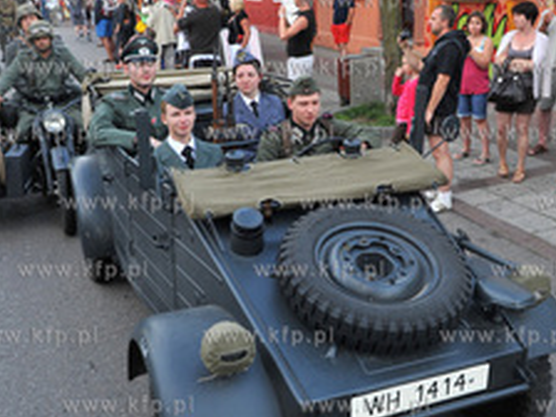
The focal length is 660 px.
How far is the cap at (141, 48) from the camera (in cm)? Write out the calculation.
Opposite edges: (122, 52), (157, 52)
Physical size ≈ 21.8 cm
Size in the image = 157 - 122 = 35 px
Depth = focal length × physical size / size in the image = 660 × 21.8 / 35 = 411.1 cm
